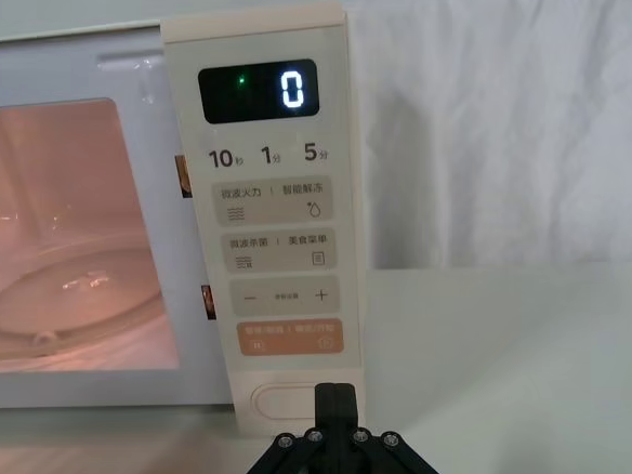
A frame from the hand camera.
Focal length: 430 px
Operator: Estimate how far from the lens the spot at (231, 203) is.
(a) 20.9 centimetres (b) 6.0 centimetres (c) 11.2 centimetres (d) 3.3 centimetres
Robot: (a)
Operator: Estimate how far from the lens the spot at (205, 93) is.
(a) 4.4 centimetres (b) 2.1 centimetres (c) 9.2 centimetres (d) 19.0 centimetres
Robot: (d)
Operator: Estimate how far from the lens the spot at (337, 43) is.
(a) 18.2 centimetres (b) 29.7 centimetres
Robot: (a)
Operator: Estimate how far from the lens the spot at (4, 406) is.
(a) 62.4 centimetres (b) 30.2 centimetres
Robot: (b)
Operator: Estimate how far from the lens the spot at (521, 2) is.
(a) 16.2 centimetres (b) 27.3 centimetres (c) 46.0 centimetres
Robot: (c)
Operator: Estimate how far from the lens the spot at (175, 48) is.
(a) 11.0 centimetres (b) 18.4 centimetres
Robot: (b)
